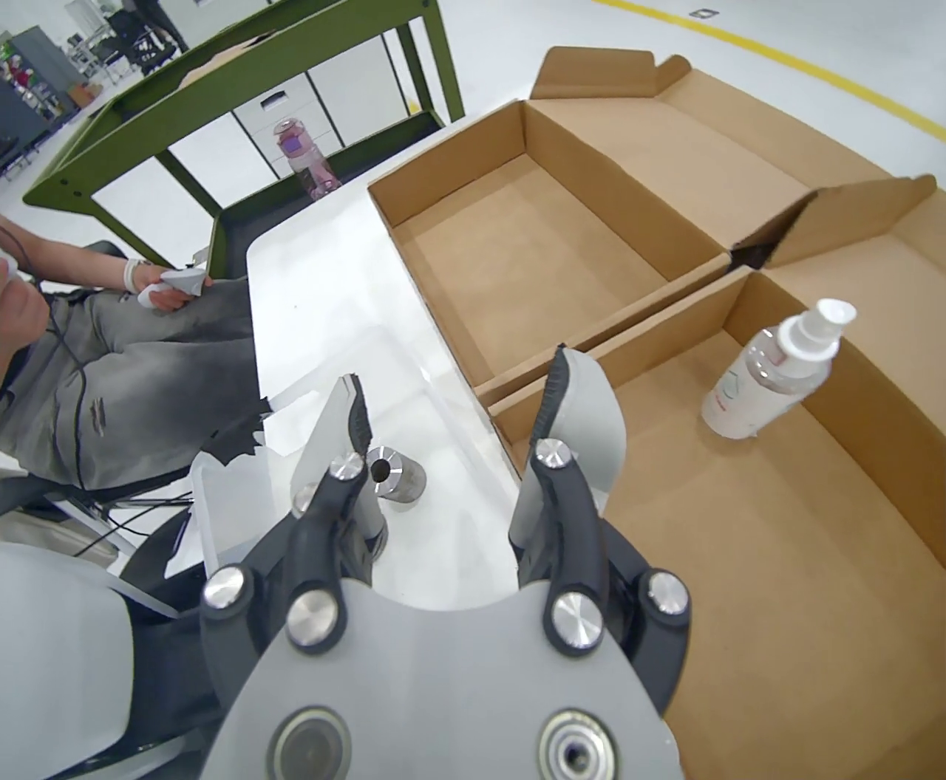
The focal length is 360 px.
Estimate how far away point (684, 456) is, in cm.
25.4
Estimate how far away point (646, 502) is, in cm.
24.9
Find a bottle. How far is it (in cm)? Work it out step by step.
Pixel: (769, 368)
Edge pixels: (753, 336), (807, 396)
Apparent span = √((807 − 753)² + (396 − 336)²) = 81 px
Physical span ≈ 4.1 cm
Distance from the camera = focal length × physical span ÷ apparent span = 360 × 4.1 ÷ 81 = 18.2 cm
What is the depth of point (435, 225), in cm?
44.3
